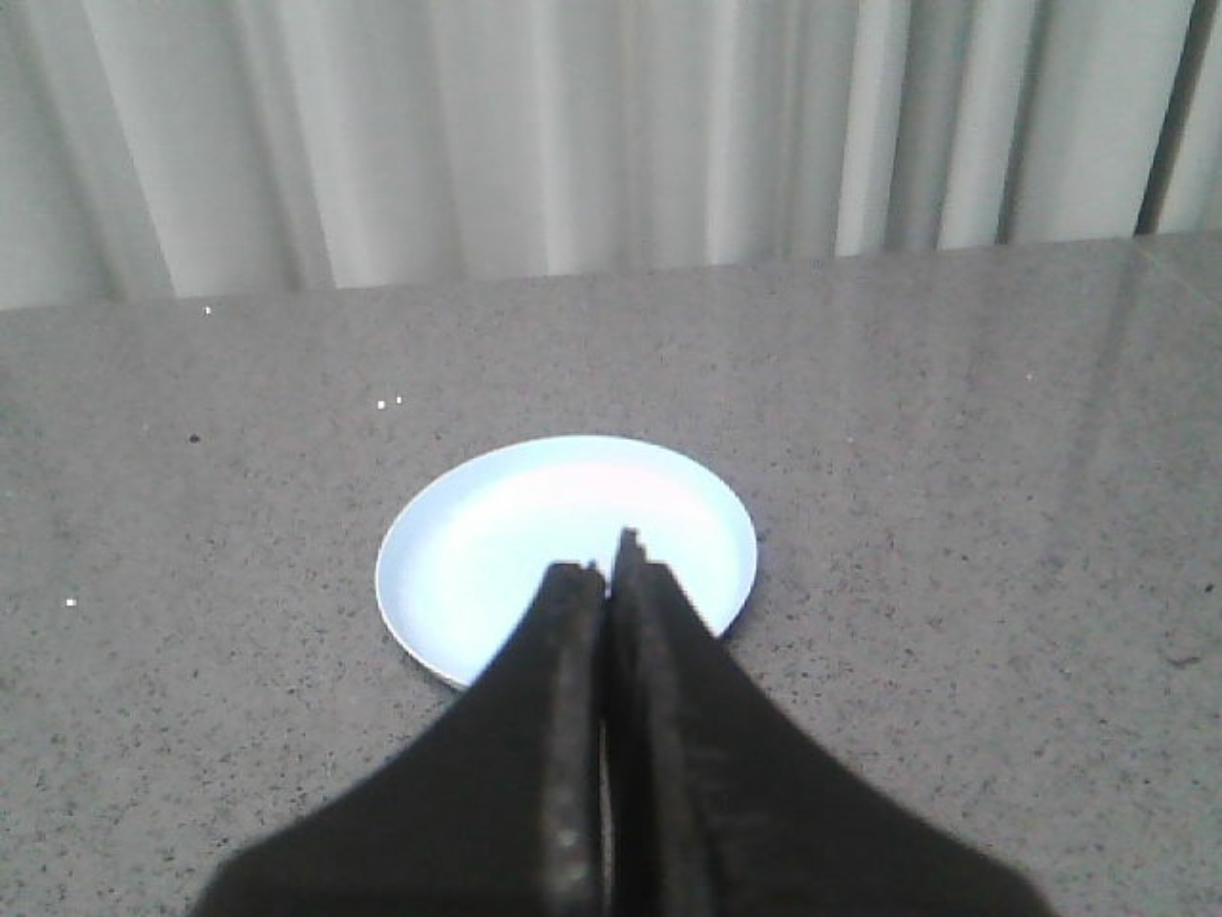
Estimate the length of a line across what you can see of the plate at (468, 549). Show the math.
Physical span ≈ 18.5 cm
Opposite edges: (377, 586), (748, 514)
Span in the image = √((748 − 377)² + (586 − 514)²) = 378 px
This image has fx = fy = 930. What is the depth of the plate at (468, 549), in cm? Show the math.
Distance = focal length × physical span / span in the image = 930 × 18.5 / 378 = 45.5 cm
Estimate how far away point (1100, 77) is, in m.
0.700
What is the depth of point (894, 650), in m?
0.417
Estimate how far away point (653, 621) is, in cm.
10.2
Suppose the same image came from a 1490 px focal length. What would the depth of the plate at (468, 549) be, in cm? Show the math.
Distance = focal length × physical span / span in the image = 1490 × 18.5 / 378 = 72.9 cm
